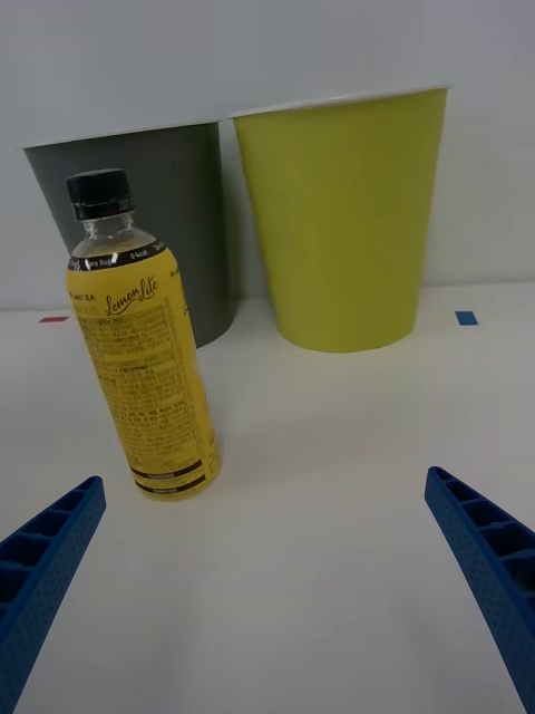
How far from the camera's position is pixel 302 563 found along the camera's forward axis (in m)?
0.242

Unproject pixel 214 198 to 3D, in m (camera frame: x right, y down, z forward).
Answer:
(-0.051, -0.170, 0.458)

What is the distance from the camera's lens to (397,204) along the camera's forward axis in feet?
1.242

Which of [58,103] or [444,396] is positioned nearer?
[444,396]

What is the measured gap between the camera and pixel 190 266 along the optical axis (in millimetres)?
454

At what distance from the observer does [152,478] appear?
28.5 cm

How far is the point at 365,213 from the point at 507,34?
0.883ft

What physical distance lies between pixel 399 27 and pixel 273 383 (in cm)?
39.5

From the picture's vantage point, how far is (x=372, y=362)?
16.88 inches

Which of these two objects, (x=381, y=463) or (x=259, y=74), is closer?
(x=381, y=463)

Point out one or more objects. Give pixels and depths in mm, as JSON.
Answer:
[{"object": "PET bottle", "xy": [140, 355], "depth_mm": 243}]

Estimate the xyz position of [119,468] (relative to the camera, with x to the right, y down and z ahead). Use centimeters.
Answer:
(-11.0, 8.3, 33.5)

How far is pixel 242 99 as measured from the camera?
509 millimetres

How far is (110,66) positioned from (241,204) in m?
0.217

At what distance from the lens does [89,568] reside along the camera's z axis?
0.257 meters

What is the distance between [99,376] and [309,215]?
0.758 ft

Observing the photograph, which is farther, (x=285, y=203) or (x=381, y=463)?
(x=285, y=203)

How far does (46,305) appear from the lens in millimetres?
697
